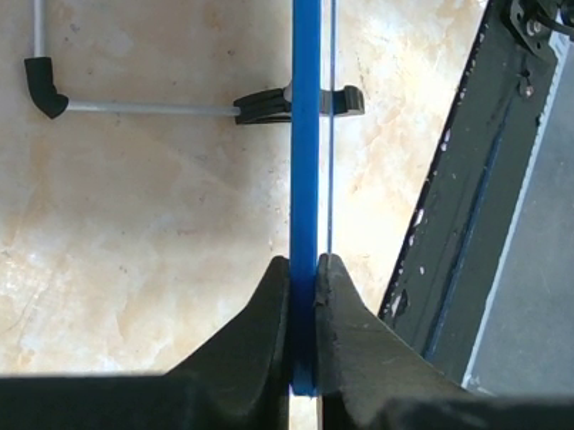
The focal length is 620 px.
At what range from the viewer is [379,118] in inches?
16.12

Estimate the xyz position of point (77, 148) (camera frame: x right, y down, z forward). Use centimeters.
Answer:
(-9.3, -3.0, 27.5)

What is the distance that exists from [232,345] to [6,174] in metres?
0.20

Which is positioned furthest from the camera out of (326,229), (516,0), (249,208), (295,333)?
(516,0)

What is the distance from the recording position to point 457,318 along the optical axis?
0.48m

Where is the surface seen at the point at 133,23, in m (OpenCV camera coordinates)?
(-0.071, -0.089, 0.285)

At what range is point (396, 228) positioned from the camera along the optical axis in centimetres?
43.3

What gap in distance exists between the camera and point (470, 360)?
502mm

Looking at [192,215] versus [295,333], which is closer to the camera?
[295,333]

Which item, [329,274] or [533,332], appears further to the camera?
[533,332]

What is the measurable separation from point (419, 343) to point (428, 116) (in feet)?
0.55

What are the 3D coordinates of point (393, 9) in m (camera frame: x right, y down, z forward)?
(0.073, -0.140, 0.410)

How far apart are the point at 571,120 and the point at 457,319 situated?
256 millimetres

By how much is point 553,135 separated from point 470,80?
5.80 inches

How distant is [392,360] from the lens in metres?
0.08

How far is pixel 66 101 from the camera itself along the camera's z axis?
268 mm

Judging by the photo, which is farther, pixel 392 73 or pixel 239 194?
pixel 392 73

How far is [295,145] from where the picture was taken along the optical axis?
0.415 feet

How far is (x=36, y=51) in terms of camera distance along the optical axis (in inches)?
10.13

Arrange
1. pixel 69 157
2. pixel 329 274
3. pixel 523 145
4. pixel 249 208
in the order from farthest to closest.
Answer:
pixel 523 145
pixel 249 208
pixel 69 157
pixel 329 274

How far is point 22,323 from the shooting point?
0.876ft

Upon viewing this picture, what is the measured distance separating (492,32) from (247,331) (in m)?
0.46

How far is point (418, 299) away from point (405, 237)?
0.164 ft
